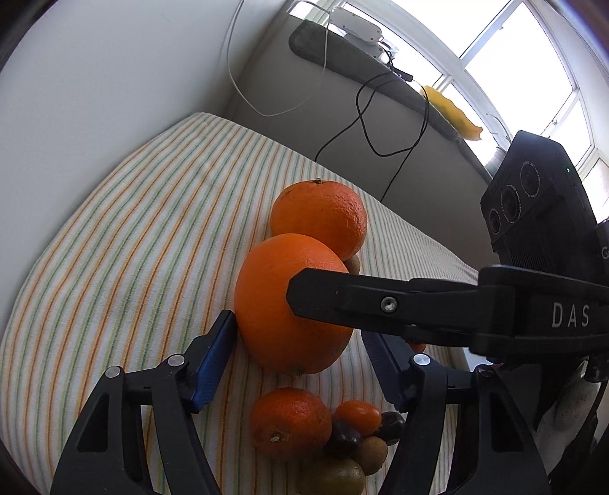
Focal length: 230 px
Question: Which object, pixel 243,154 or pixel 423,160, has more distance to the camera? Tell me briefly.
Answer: Pixel 423,160, it's more distant.

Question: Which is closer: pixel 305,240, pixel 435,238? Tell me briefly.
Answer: Looks like pixel 305,240.

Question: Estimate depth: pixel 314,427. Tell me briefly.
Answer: Roughly 3.1 inches from the viewpoint.

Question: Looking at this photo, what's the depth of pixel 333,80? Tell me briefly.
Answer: I'd say 13.7 inches.

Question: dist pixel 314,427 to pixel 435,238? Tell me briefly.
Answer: Around 27.2 inches.

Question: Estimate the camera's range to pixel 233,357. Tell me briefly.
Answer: It's roughly 4.3 inches from the lens.

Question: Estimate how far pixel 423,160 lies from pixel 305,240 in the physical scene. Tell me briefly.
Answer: Looks like 19.3 inches.

